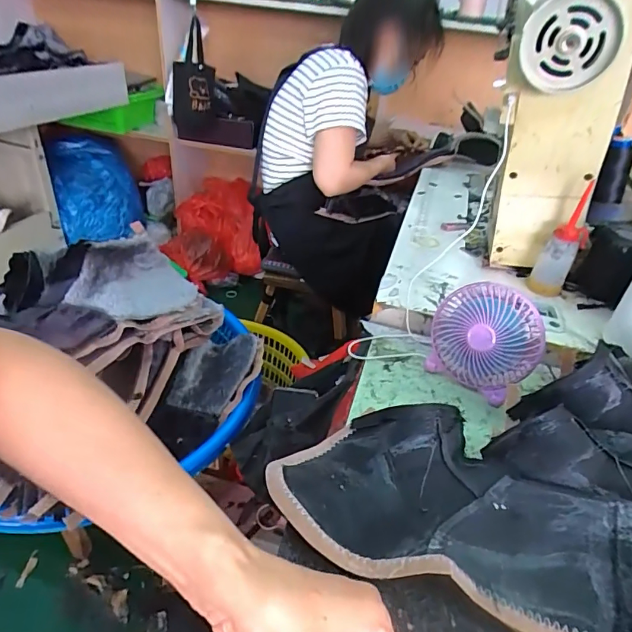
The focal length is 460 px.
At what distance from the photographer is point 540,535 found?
0.37m

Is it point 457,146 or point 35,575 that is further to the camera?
point 457,146

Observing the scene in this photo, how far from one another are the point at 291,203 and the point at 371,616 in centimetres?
101.7

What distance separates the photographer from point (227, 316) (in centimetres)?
93.4

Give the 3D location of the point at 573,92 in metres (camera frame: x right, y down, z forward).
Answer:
(0.352, -0.306, 0.625)

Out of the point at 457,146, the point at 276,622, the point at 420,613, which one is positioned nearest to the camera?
the point at 276,622

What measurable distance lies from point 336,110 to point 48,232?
120.4 centimetres

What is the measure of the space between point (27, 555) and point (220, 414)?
71.9 centimetres

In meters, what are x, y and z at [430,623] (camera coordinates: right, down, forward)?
(0.085, 0.229, 0.340)

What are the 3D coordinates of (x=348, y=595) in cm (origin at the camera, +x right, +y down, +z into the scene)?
(1.7, 14.8, 24.2)

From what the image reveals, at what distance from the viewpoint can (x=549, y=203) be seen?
0.74m

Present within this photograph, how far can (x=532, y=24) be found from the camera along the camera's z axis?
0.59 metres

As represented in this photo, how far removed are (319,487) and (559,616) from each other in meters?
0.20

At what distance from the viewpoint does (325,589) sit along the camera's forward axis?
0.783ft

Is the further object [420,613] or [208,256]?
[208,256]

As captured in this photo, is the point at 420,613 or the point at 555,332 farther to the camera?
the point at 555,332

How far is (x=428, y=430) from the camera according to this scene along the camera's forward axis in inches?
17.62

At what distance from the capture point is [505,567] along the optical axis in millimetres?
357

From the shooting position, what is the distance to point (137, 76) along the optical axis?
177.4 centimetres

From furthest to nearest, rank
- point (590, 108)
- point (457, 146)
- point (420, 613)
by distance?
1. point (457, 146)
2. point (590, 108)
3. point (420, 613)

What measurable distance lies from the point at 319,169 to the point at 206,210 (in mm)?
895

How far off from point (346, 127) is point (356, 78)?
107 mm

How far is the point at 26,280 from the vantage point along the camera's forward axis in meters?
0.67
